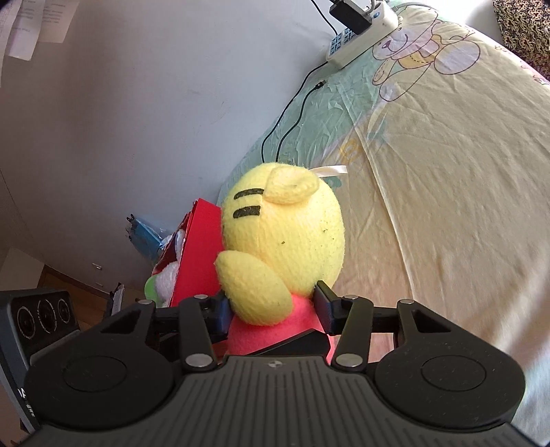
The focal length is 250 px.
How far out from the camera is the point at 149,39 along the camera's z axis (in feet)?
1.486

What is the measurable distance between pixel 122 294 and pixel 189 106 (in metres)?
1.199

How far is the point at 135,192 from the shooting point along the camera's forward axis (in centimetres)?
92.6

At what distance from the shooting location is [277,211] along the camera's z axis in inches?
4.83

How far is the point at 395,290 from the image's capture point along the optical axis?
18.5 centimetres

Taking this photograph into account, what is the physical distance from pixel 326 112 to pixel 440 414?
0.444 m

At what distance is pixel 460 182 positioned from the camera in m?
0.164

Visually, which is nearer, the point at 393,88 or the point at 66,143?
the point at 393,88

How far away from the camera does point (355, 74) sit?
0.368 meters

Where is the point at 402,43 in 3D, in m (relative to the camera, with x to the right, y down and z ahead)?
(0.189, -0.269, 0.280)

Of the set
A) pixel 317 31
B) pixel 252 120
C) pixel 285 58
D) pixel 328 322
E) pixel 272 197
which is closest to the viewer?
pixel 328 322

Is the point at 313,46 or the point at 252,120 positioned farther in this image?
the point at 252,120

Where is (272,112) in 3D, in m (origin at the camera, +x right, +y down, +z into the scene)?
(-0.009, -0.293, 0.639)

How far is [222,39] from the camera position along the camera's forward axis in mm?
472

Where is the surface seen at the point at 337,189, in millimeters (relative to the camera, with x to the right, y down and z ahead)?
(75, -41, 305)

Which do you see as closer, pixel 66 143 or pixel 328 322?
pixel 328 322

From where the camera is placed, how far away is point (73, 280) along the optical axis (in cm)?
213.3

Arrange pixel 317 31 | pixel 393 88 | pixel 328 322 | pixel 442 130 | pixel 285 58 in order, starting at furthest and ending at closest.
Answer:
1. pixel 285 58
2. pixel 317 31
3. pixel 393 88
4. pixel 442 130
5. pixel 328 322

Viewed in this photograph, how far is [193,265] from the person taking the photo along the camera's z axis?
0.997 ft

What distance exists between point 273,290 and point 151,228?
110.2 cm

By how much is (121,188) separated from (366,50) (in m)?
0.978

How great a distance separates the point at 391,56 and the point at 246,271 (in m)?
0.375

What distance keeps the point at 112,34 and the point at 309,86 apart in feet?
1.754
